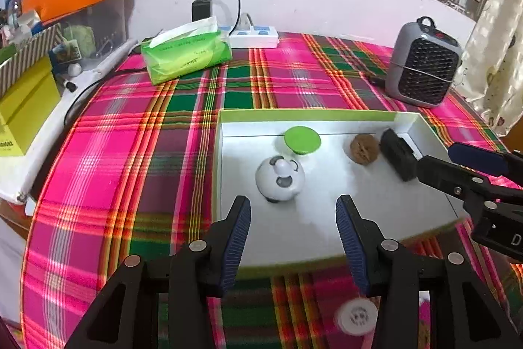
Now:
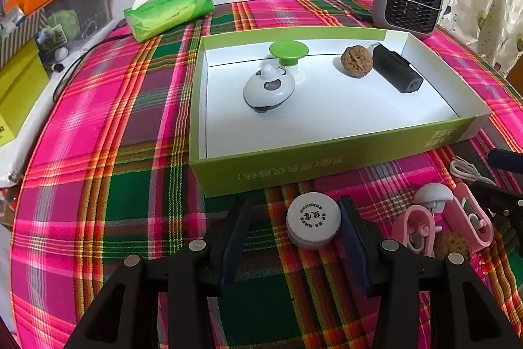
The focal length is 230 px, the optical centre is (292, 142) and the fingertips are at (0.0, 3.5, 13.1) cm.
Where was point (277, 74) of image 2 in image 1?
[289, 170]
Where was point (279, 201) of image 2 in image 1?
[281, 287]
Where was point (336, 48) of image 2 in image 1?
[347, 129]
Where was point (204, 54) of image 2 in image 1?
[220, 126]
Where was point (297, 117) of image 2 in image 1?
[305, 213]
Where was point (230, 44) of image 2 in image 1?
[245, 120]
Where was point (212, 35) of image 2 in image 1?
[229, 105]
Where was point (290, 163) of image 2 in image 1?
[294, 267]
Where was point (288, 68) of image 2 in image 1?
[300, 158]
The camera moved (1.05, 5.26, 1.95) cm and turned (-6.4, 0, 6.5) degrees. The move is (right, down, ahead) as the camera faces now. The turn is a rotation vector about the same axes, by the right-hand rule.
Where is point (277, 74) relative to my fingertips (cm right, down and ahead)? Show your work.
In image 1: (289, 170)
Lens distortion: small
Without the rotation = (289, 170) rotated by (6.4, 0, -6.5) degrees = (291, 144)
Parallax in y = 144 - 74 = 70 px
Pixels from centre = 144 - 142 = 2 px
Depth = (focal length * move down - pixels from centre * move ahead) / parallax = (230 * 5.26 - 2 * 1.95) / 70 = (1209.8 - 3.9) / 70 = 1205.9 / 70 = 17.2 cm
Right of the camera ~ -1.2 cm
Down from the camera ~ -5.3 cm
Offset = (right, down, depth) - fingertips = (-1.2, -5.3, 17.2) - (0.0, 3.5, 13.1) = (-1.2, -8.8, 4.1) cm
Is that point where the fingertips would close? no
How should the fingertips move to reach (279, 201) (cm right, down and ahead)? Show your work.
In image 1: (281, 287)
Lens distortion: too large to triangulate
Depth by eye ~ 13.0 cm
Right of the camera = (x - centre x) * depth / focal length = (279 - 292) * 13.0 / 230 = -0.7 cm
Down from the camera = (y - centre y) * depth / focal length = (201 - 142) * 13.0 / 230 = 3.3 cm
Offset = (right, down, depth) - fingertips = (-0.7, 3.3, 13.0) - (0.0, 3.5, 13.1) = (-0.7, -0.2, -0.1) cm
Is that point where the fingertips would close? yes
